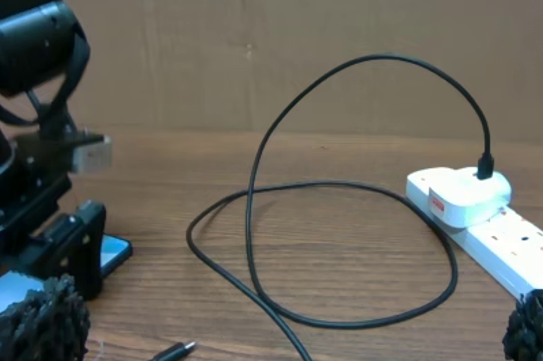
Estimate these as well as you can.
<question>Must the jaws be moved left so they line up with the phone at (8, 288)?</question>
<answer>yes</answer>
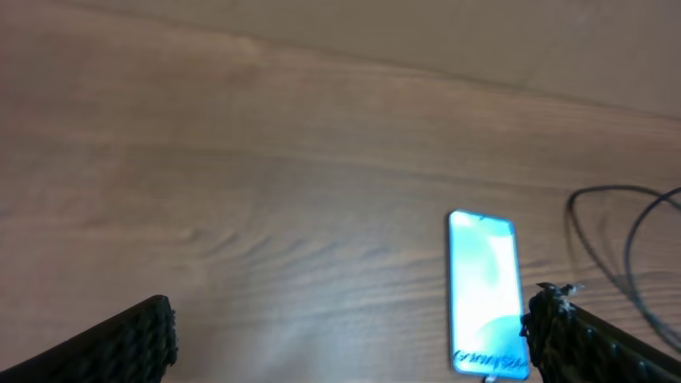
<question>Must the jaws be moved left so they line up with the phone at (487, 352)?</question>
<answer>no</answer>
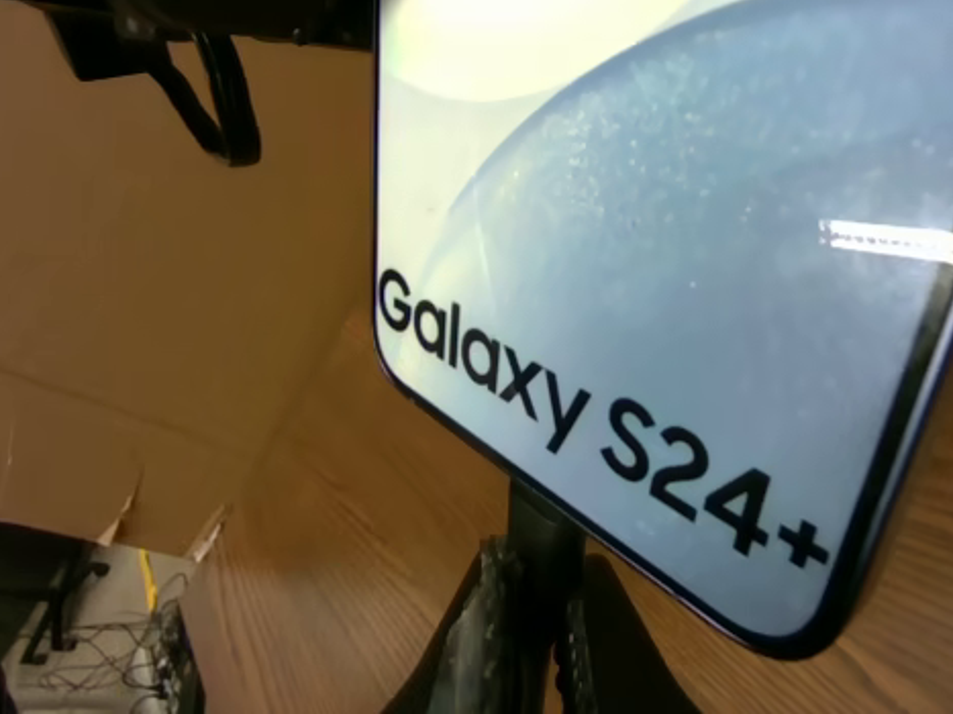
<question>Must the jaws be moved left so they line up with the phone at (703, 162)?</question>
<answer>no</answer>
